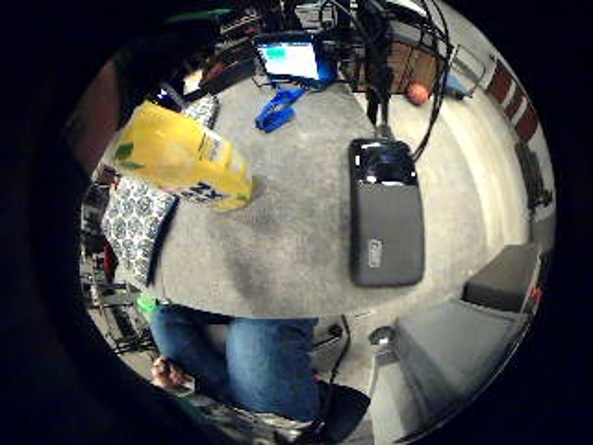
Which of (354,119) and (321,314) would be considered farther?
(354,119)

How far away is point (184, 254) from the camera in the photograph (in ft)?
0.520

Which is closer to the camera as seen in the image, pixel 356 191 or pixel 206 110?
pixel 356 191

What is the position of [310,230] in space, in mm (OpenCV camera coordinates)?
(11, 19, 156)

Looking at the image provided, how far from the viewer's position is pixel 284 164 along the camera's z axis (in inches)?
7.08

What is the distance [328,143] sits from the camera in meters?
0.184

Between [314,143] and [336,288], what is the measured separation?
18.8cm

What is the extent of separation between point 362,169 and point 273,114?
160mm

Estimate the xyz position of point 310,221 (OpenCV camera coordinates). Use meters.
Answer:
(0.011, 0.008, 0.158)

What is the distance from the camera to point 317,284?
0.142 m

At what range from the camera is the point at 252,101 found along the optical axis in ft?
0.704

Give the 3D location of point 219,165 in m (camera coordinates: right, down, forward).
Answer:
(-0.067, -0.040, 0.102)

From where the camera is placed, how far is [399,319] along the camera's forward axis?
1.840 ft

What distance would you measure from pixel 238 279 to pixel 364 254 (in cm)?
14.3

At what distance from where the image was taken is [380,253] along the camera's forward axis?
118mm

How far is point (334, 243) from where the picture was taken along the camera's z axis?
0.150 m

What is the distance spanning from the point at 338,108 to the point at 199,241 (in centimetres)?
30.1

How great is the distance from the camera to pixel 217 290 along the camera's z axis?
0.147 metres

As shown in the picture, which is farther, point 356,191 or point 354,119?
point 354,119

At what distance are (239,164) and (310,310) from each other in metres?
0.173

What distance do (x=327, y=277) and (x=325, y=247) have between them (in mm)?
33
